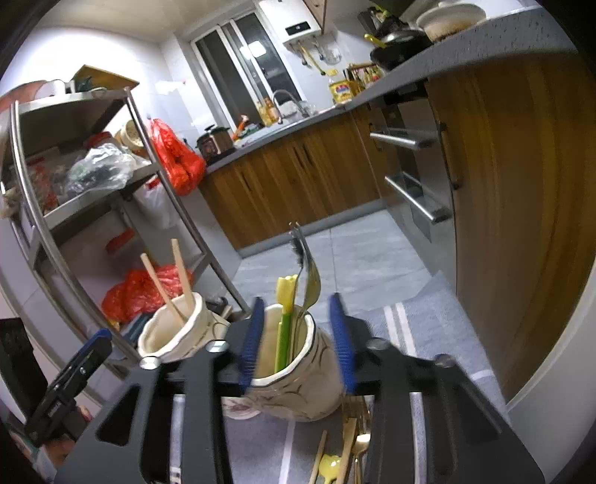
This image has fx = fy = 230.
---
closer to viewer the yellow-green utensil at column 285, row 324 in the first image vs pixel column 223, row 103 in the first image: the yellow-green utensil at column 285, row 324 in the first image
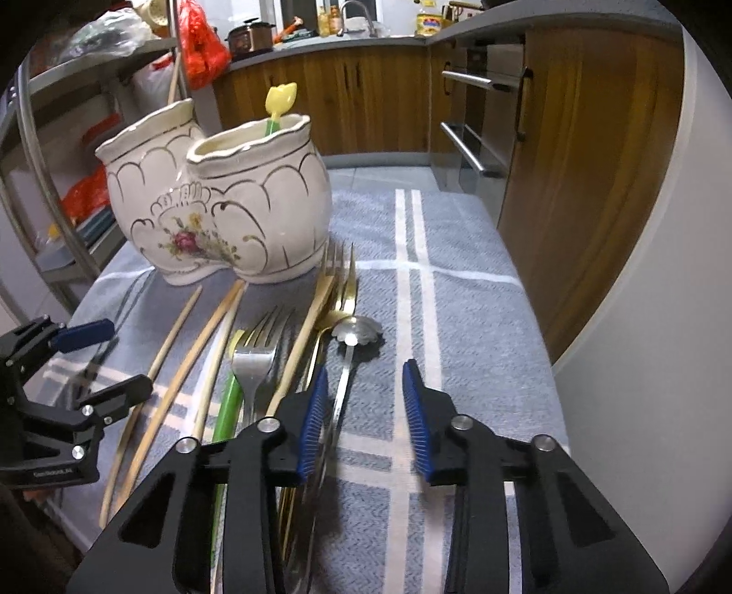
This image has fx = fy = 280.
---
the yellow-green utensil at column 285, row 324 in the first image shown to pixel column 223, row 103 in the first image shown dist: 2.33 meters
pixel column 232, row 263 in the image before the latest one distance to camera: 1.73 meters
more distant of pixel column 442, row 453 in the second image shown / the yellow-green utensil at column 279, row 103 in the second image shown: the yellow-green utensil at column 279, row 103 in the second image shown
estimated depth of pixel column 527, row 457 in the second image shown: 0.06 meters
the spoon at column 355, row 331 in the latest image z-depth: 0.15 meters
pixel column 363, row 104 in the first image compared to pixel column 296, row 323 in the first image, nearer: pixel column 296, row 323 in the first image
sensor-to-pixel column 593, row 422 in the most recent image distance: 0.14 meters
